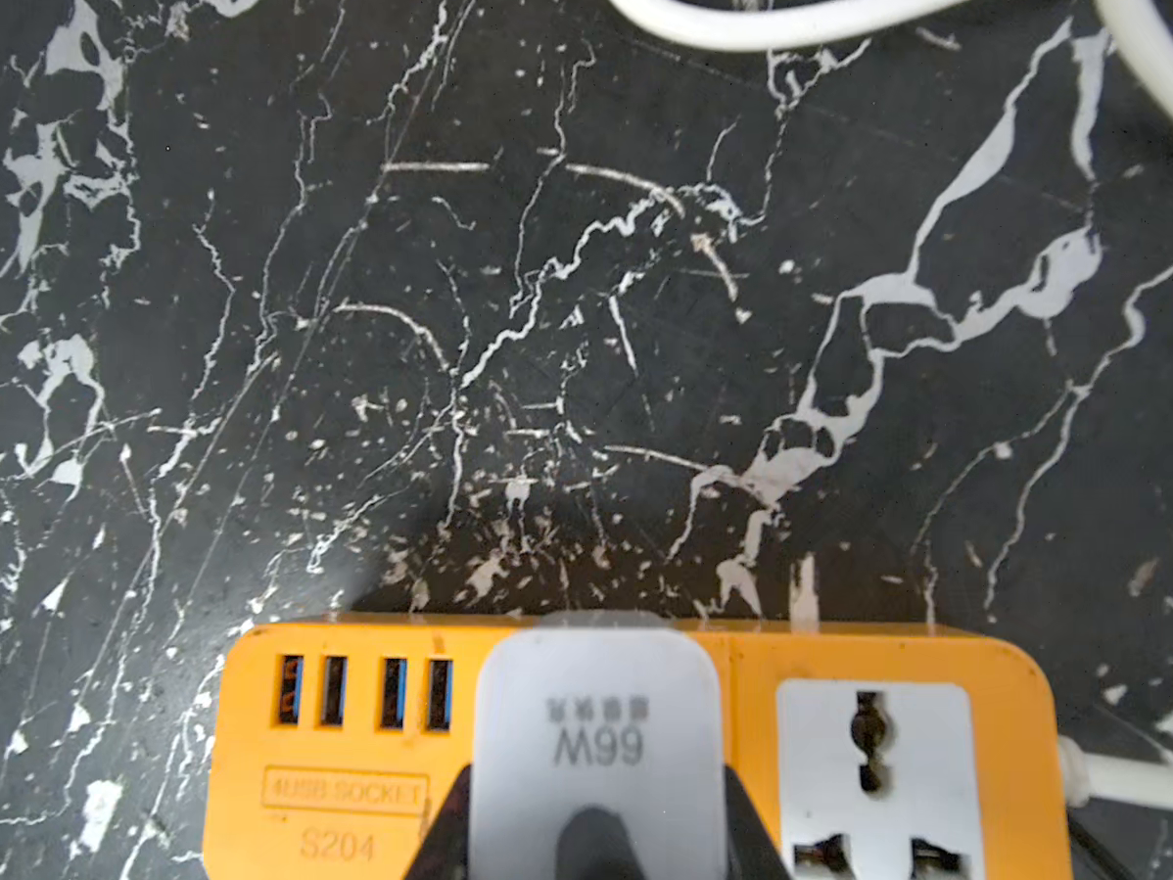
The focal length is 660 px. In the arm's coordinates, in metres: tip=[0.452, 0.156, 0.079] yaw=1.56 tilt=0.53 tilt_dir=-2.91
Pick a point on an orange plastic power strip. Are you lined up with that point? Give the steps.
Orange plastic power strip: pixel (344, 701)
Spot straight below the gripper: (611, 801)
Offset right in the picture ≈ -0.061 m
Offset up in the picture ≈ -0.002 m
Picture right, in the arm's axes = (cos(yaw), sin(yaw)) = (cos(1.56), sin(1.56)) = (0.011, 1.000)
Picture up, in the arm's axes = (-sin(yaw), cos(yaw)) = (-1.000, 0.011)
Move = offset right * picture right + offset up * picture up = -0.061 * (0.011, 1.000) + (-0.002) * (-1.000, 0.011) = (0.001, -0.061) m
Goal = tip + move = (0.452, 0.156) + (0.001, -0.061) = (0.453, 0.095) m
Length of the move = sqrt(0.001^2 + (-0.061)^2) = 0.061 m
Lined up (within 0.02 m)? 0.061 >= 0.02, so no
